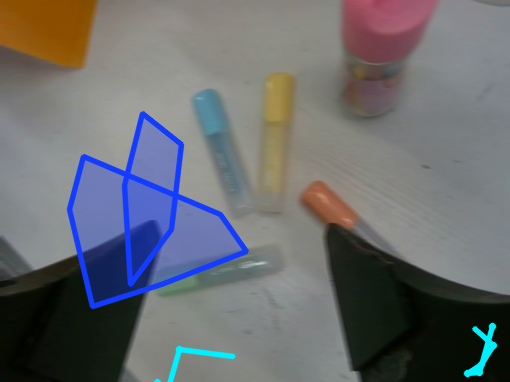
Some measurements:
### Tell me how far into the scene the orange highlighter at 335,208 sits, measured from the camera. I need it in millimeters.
236

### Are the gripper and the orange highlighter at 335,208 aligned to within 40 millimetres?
Nope

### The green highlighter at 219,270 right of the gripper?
Nope

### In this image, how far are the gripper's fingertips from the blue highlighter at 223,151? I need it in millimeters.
132

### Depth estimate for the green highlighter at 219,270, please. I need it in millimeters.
267

